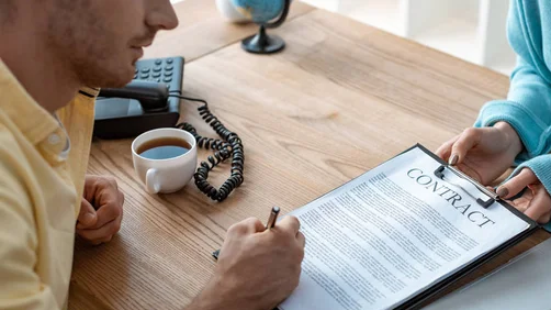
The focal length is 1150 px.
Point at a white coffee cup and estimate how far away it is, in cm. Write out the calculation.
Location: (165, 166)
Edges: (143, 183), (193, 136)
Size in pixels = √((193 - 143)² + (183 - 136)²) = 69 px
Real size ≈ 8.5 cm
Distance = focal length · real size / size in pixels = 1150 · 8.5 / 69 = 141.7 cm
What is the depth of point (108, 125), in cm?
153.7
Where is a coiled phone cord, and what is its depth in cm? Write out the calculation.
Location: (218, 154)
Edges: (195, 98), (228, 194)
Size in pixels = √((228 - 195)² + (194 - 98)²) = 102 px
Real size ≈ 13.1 cm
Distance = focal length · real size / size in pixels = 1150 · 13.1 / 102 = 147.7 cm
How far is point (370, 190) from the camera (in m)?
1.405
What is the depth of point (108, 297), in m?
1.291
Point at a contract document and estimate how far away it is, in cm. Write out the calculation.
Location: (389, 244)
Edges: (279, 308), (503, 202)
Size in pixels = √((503 - 279)² + (308 - 202)²) = 248 px
Real size ≈ 28.4 cm
Distance = focal length · real size / size in pixels = 1150 · 28.4 / 248 = 131.7 cm
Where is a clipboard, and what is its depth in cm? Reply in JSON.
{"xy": [430, 289], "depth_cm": 126.9}
